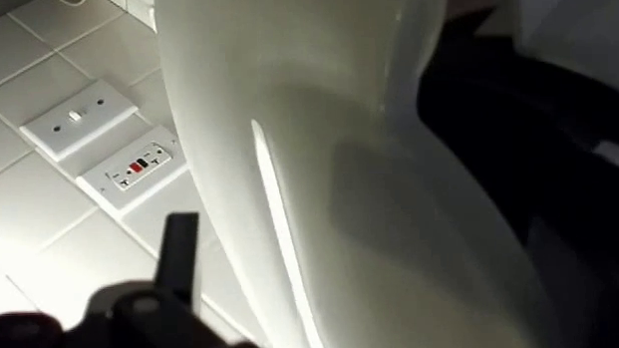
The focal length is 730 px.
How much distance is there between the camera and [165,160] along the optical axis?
0.769 meters

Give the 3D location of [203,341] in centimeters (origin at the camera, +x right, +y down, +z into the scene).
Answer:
(-1.6, 2.5, 10.7)

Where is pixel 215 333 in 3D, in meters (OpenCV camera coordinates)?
(-0.014, 0.024, 0.110)

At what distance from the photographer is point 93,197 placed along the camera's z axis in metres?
0.731

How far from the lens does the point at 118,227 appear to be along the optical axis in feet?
2.337

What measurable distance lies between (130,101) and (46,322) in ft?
2.413

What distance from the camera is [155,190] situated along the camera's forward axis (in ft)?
2.439

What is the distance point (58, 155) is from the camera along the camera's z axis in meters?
0.758

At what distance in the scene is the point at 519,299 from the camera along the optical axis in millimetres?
146

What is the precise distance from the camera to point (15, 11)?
90.6cm

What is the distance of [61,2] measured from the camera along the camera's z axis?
924 millimetres

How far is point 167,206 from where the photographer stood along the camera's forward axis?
2.405 feet

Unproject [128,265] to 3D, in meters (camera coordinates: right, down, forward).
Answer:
(-0.174, 0.088, 0.687)
